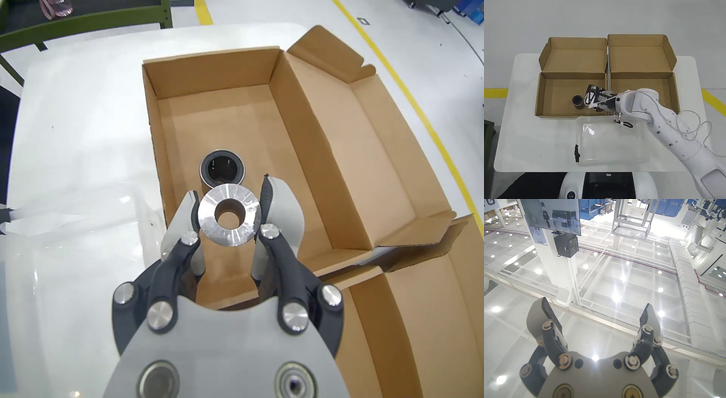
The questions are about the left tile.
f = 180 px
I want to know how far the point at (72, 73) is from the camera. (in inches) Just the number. 12.0
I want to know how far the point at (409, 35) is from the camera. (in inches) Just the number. 58.5
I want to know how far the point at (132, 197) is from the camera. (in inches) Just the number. 9.9
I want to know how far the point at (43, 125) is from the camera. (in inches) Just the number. 10.7
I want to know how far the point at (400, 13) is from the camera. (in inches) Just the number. 63.3
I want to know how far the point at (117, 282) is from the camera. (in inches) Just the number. 8.7
